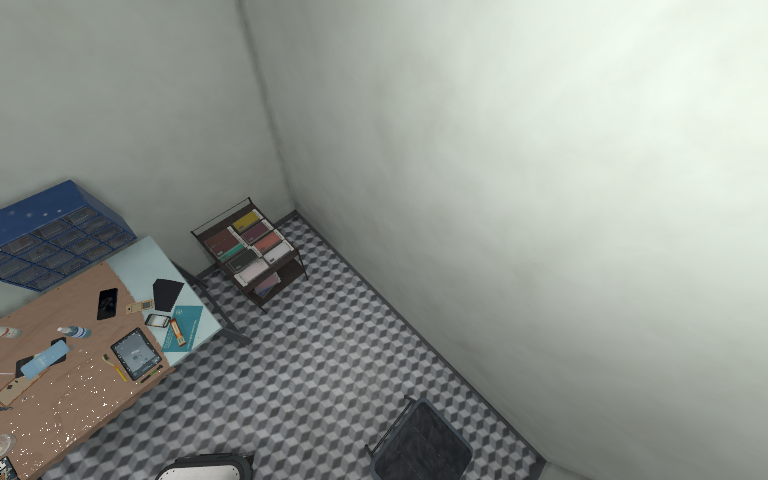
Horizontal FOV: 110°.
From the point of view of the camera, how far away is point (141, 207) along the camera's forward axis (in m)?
1.418

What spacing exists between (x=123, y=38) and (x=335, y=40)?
30.10 inches

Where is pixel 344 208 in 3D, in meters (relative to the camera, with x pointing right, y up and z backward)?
(-0.245, 0.195, -1.679)

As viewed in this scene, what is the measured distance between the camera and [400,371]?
208.7 cm

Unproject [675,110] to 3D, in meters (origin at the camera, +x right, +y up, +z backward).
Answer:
(0.479, 0.213, -0.444)

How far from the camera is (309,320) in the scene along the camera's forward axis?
7.090 feet

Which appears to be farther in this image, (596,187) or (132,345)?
(132,345)

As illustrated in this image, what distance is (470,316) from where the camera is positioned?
1.382 m

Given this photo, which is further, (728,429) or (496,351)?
(496,351)

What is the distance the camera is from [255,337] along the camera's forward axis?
2052 mm

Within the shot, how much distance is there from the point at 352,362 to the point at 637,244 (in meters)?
1.909

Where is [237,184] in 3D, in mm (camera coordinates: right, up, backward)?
(-970, 367, -1791)

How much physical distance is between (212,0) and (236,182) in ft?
3.134

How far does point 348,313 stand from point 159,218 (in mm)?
1405

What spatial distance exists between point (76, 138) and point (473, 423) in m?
2.715

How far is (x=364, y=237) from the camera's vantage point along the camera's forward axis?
1.739 meters

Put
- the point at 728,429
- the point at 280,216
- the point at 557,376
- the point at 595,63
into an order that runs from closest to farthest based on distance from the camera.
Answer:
the point at 595,63
the point at 728,429
the point at 557,376
the point at 280,216

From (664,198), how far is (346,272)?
208.6cm

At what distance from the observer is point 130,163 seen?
4.062 feet

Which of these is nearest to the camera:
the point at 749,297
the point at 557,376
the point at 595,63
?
the point at 595,63

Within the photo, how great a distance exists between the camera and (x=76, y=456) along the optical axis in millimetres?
1628

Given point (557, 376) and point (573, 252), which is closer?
point (573, 252)

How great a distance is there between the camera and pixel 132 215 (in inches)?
55.60
